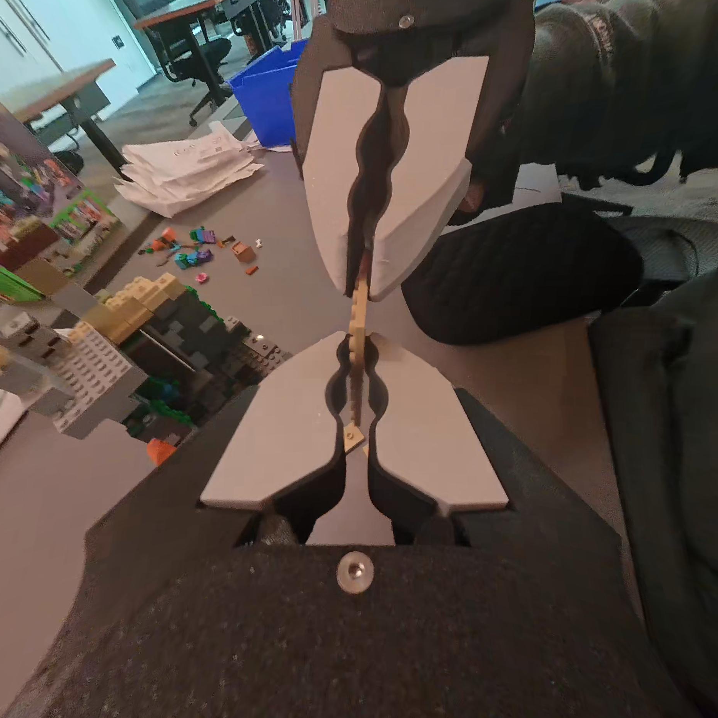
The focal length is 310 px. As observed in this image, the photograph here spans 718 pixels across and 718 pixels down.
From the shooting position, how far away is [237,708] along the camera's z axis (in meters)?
0.037

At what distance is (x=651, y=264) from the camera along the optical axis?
0.296 m

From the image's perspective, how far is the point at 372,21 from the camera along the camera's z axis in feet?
0.394

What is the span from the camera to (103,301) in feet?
0.806

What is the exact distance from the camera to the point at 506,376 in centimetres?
22.9

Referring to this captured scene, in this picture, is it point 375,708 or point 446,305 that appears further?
point 446,305

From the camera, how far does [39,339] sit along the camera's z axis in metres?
0.197

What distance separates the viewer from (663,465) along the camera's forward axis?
0.158 metres

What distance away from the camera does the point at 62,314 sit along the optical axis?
16.55 inches

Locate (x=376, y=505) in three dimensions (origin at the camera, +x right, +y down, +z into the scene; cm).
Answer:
(0.4, 3.6, 7.5)

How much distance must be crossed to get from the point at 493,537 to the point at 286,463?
0.147 ft

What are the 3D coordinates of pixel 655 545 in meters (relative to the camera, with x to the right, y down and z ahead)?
(0.145, 0.091, 0.151)

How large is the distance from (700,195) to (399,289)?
1550 mm

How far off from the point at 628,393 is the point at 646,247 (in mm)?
219

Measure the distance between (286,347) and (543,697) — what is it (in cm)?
27.9

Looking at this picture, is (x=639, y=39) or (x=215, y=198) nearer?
(x=639, y=39)

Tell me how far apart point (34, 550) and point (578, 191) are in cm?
169.0

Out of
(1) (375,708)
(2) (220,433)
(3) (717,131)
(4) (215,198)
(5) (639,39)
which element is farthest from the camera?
(4) (215,198)

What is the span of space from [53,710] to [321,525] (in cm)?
18.0

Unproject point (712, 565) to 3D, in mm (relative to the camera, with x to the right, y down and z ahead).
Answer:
(149, 87, 129)

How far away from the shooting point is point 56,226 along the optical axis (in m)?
0.460

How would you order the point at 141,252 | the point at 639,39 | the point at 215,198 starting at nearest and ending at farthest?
the point at 639,39 < the point at 141,252 < the point at 215,198

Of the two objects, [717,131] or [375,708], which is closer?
[375,708]
